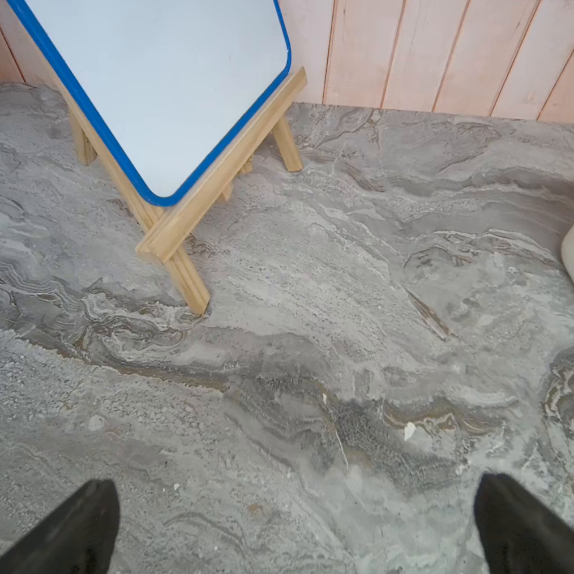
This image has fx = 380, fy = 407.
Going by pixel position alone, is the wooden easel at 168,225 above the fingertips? Yes.
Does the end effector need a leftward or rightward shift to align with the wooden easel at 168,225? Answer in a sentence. Horizontally, the wooden easel at 168,225 is offset from the gripper to the left.
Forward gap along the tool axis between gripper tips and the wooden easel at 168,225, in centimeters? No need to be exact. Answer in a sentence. Only counting the approach direction, the wooden easel at 168,225 is forward of the fingertip plane by 16 centimeters.
